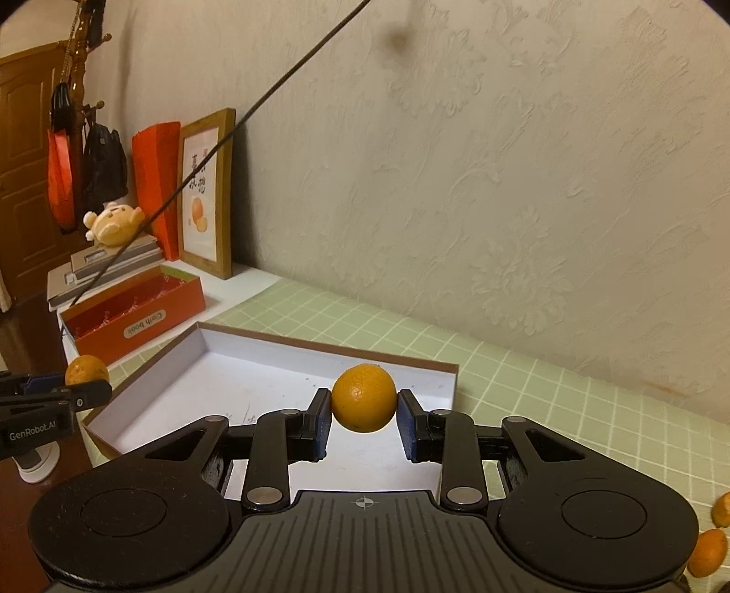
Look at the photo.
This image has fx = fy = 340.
Does pixel (277,206) appear deeper in the image than pixel (536,431)? Yes
What distance is pixel (606,146) from the camera at (cm)? No need to be exact. Roughly 26 centimeters
Quick one: depth of pixel (310,112) (cm)? No need to be exact. Roughly 48 centimeters
Depth of pixel (219,350) from the viewer (cm)? No need to be exact. Roughly 42 centimeters
How much depth separates pixel (531,194) from pixel (551,359) (cm)? No need to be exact. Roughly 6 centimeters
I want to know how far pixel (536,431) is from pixel (551,359). [cm] No need to be exact. Roughly 38 centimeters
Can you estimate how far pixel (606,146) is from pixel (310,112) (cm)? No need to be exact. Roughly 43 centimeters
